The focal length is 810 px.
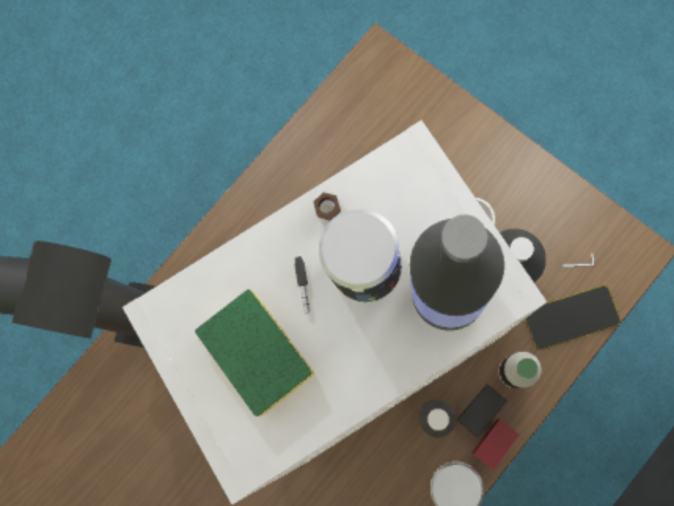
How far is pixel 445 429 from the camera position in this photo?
1218 mm

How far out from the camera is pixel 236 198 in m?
1.466

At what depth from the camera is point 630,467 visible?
2064 millimetres

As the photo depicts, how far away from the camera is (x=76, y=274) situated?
92.0 centimetres

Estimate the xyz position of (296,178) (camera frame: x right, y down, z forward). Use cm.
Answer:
(-7.3, -13.4, 146.1)

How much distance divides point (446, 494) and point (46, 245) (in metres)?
0.745

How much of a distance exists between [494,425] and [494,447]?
0.131 ft

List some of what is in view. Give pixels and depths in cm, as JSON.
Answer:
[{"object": "block", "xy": [495, 443], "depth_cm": 130.4}, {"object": "bottle", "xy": [519, 370], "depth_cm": 119.7}, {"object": "phone", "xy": [572, 318], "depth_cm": 136.1}, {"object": "can", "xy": [362, 255], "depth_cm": 73.6}]

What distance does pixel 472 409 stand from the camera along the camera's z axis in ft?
4.390

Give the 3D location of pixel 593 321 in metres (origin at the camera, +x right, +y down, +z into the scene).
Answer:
(0.429, 0.115, 1.357)

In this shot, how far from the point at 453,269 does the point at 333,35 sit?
1.884 metres

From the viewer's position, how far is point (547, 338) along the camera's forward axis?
1.359 m

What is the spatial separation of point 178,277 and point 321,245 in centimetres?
19.8

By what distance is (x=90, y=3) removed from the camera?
96.38 inches

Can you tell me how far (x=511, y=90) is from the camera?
226.9 cm
